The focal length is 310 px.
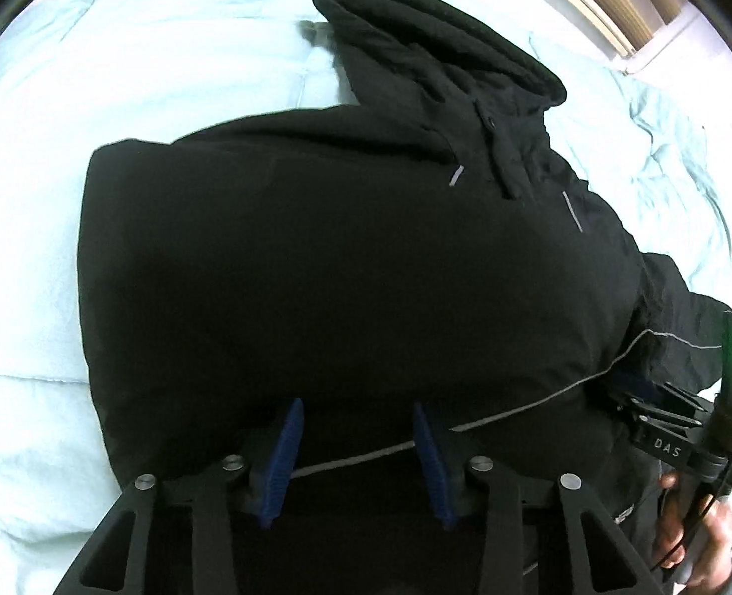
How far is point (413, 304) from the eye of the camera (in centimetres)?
13.5

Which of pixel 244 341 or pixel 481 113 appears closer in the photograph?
pixel 244 341

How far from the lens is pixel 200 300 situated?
4.07 inches

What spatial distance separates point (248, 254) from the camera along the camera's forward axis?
0.116 m

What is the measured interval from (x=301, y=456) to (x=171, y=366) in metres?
0.059

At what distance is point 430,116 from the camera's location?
182 millimetres

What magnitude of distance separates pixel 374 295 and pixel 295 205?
0.054 metres

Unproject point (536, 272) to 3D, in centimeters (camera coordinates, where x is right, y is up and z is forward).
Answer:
(10.7, 1.7, 17.2)

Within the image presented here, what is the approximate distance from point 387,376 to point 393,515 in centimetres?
5.8

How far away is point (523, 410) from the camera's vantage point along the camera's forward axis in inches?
5.65

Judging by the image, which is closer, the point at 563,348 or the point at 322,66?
the point at 563,348

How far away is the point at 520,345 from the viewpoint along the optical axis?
0.149m

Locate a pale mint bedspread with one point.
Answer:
(32,262)

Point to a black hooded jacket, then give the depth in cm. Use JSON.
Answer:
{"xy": [345, 262], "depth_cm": 13.0}

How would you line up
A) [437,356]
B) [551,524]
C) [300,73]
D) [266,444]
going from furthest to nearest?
[300,73]
[437,356]
[266,444]
[551,524]

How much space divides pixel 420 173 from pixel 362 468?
16.0 cm

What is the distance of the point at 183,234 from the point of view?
0.108 meters

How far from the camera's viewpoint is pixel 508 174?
0.649ft

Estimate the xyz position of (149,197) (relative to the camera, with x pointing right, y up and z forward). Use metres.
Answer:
(-0.095, 0.046, 0.105)
